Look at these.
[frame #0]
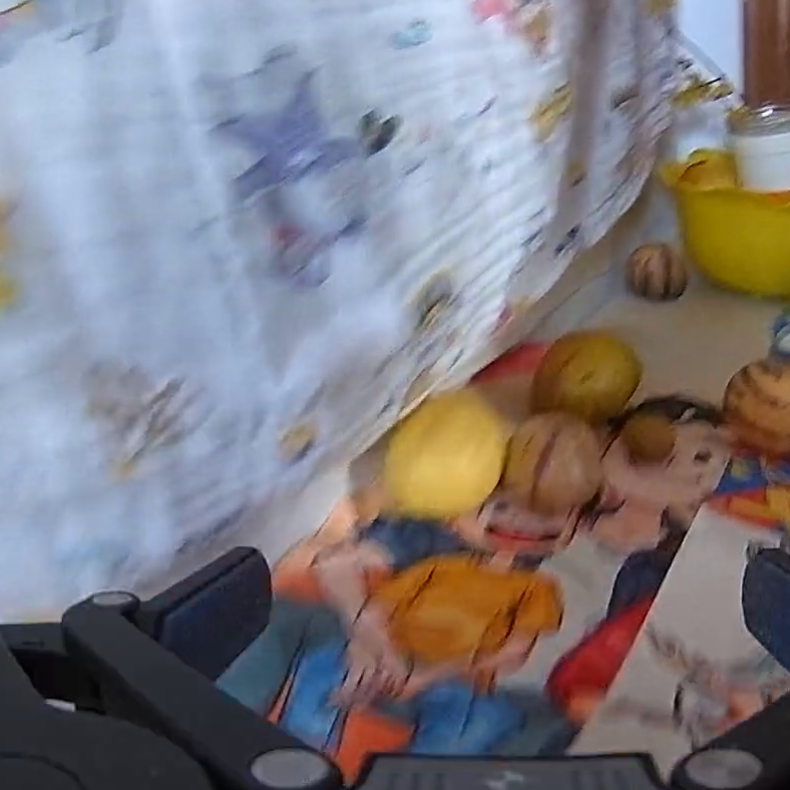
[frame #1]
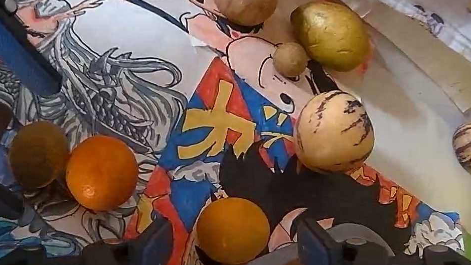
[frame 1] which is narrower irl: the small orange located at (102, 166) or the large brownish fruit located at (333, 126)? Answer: small orange
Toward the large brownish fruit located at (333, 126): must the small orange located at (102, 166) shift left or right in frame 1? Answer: right
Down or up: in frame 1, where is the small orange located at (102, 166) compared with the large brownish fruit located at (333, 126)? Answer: down
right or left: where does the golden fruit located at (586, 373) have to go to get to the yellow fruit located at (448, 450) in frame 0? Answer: left
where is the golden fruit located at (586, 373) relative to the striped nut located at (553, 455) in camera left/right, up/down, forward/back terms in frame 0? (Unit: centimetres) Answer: right: 2.2, up: 3.8, forward: 6.4
